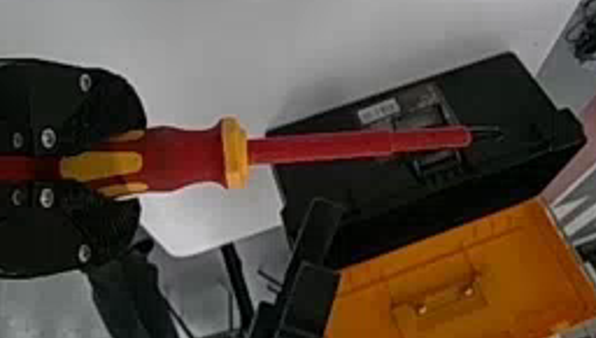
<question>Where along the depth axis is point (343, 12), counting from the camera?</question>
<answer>46.7 cm.</answer>
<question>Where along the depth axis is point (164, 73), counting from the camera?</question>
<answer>45.8 cm.</answer>
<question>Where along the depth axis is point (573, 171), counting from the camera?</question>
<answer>414.8 cm.</answer>
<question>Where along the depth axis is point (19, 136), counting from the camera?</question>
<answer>13.5 cm.</answer>
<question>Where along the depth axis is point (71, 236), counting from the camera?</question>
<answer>15.5 cm.</answer>
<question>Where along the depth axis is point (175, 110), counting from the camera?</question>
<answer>50.9 cm.</answer>
